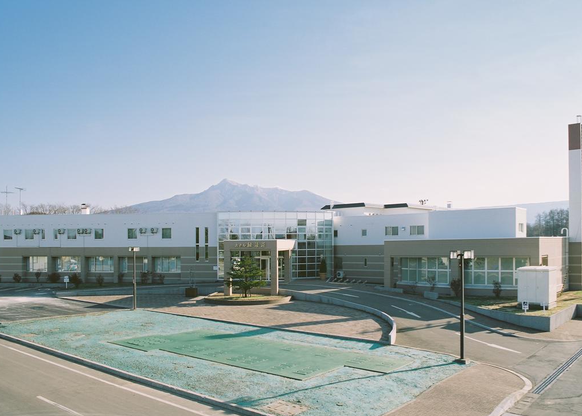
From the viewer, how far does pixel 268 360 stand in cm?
2029

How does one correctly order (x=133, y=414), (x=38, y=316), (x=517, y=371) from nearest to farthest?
(x=133, y=414)
(x=517, y=371)
(x=38, y=316)

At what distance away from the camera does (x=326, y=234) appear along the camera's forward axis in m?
54.4

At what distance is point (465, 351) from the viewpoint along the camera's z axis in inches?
870

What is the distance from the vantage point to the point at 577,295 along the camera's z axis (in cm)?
3778

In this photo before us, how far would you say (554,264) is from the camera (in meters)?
38.4

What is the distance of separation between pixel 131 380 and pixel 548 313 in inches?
952

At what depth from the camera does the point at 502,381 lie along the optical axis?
17580 mm

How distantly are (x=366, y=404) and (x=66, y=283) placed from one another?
42656 mm

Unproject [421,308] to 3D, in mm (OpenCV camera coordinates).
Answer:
(9116, 7059, 33527)

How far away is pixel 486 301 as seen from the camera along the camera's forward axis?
3462cm

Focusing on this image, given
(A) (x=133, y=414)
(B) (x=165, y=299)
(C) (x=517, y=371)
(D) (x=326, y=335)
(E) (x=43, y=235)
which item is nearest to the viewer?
(A) (x=133, y=414)

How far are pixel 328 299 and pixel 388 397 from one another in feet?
70.9

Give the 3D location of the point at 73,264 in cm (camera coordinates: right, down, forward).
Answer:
(-2545, 662, 5585)

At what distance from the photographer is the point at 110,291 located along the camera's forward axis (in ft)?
153

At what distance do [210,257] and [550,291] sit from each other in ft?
111

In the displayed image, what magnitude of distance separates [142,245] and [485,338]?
39.7m

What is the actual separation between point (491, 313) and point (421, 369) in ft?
46.6

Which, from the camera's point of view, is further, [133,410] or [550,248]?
[550,248]

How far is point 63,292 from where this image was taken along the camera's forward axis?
151ft

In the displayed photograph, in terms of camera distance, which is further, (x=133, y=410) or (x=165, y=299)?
(x=165, y=299)

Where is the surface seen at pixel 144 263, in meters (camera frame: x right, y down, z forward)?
(-16.68, 6.31, 54.35)

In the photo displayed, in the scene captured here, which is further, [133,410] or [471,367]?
[471,367]
